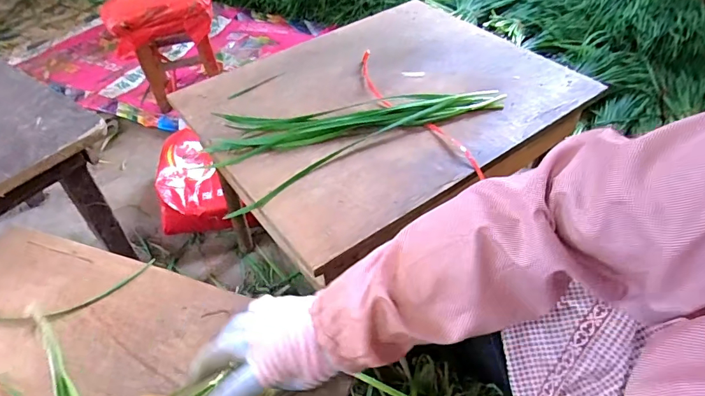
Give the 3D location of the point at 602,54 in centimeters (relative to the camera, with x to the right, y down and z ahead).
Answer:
(81.9, -47.0, 144.3)

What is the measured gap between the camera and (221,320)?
517mm

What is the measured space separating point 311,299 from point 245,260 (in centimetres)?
62.7

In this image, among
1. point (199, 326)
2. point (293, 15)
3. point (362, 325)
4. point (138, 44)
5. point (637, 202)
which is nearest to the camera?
point (637, 202)

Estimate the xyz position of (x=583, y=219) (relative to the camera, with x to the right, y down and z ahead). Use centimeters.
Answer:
(15.9, 1.5, 30.5)

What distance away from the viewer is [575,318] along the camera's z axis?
1.387 feet

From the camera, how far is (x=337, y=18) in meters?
1.732

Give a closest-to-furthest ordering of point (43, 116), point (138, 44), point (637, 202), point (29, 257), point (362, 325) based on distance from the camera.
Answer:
point (637, 202) → point (362, 325) → point (29, 257) → point (43, 116) → point (138, 44)

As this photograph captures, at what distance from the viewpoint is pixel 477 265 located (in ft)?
1.165

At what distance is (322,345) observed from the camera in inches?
15.13

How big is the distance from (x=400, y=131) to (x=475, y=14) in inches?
36.07

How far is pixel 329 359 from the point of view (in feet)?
1.268

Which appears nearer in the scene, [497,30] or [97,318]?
[97,318]

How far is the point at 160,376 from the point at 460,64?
69.4 centimetres

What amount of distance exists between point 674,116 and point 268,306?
139.7cm

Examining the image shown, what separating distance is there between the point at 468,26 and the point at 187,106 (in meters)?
0.573

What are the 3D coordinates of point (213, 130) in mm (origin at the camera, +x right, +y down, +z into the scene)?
(-222, -108, 710)

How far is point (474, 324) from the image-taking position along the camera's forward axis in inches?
14.77

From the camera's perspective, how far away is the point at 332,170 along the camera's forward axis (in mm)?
613

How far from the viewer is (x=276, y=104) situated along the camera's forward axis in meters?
0.737

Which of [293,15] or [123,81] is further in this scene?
[293,15]

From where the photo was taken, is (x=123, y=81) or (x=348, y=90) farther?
(x=123, y=81)

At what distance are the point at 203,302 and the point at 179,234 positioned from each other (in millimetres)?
571
